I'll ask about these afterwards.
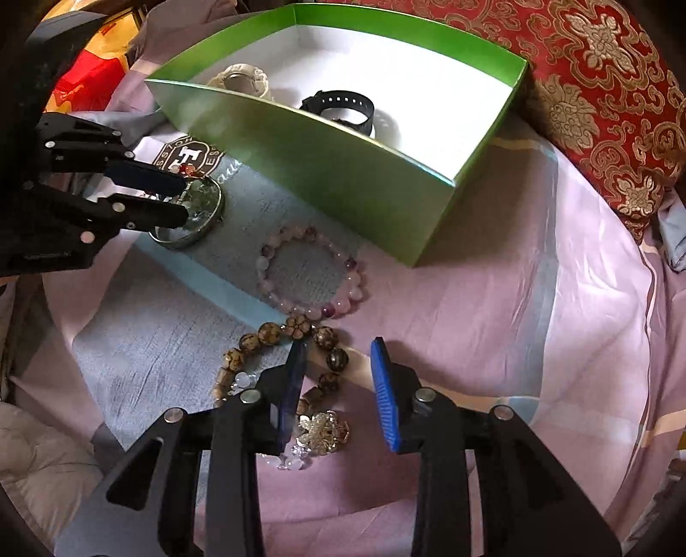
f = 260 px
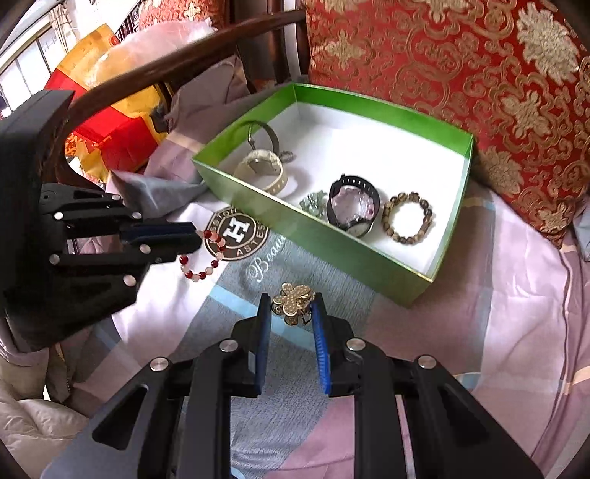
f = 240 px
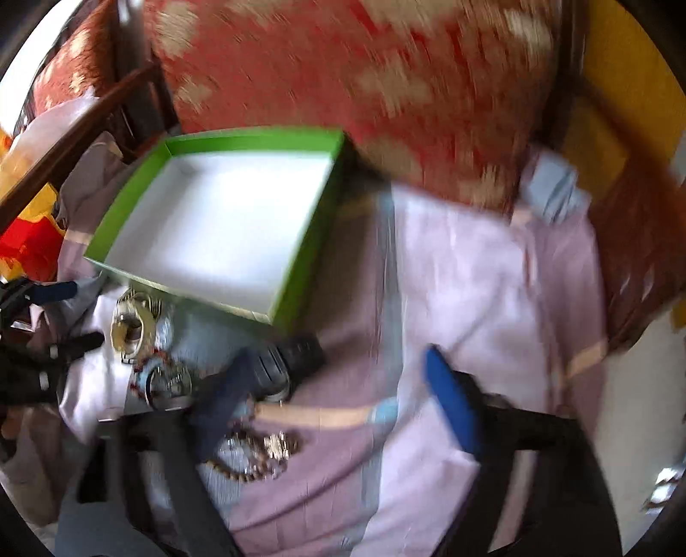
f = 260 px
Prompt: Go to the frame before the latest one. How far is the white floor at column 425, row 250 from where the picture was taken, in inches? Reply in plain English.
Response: It's 8.4 in away.

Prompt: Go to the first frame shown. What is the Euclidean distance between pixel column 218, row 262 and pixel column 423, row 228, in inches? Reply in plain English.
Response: About 4.5 in, straight-line.

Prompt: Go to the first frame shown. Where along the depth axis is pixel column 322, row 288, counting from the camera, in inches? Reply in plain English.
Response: Around 5.4 in.

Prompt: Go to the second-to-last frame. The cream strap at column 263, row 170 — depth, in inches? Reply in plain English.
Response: 11.6 in.

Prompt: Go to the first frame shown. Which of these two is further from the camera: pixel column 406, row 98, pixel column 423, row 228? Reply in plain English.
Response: It would be pixel column 406, row 98.

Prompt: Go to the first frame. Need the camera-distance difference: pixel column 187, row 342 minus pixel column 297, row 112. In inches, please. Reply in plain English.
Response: Pixel column 187, row 342 is farther by 1.5 in.

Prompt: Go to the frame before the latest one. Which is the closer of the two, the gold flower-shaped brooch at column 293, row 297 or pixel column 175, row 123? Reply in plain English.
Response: The gold flower-shaped brooch at column 293, row 297, I think.

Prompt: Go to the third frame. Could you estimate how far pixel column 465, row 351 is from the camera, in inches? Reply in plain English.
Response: I'd say 7.2 in.

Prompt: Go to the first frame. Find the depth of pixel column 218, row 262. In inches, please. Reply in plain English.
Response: Estimated at 5.7 in.

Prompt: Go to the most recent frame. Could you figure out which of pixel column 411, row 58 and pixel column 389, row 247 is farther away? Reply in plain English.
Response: Looks like pixel column 389, row 247.

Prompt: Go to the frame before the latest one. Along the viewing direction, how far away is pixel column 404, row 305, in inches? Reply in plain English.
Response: Roughly 7.4 in from the viewpoint.

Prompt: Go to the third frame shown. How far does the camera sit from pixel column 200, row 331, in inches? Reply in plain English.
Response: 8.8 in or so.

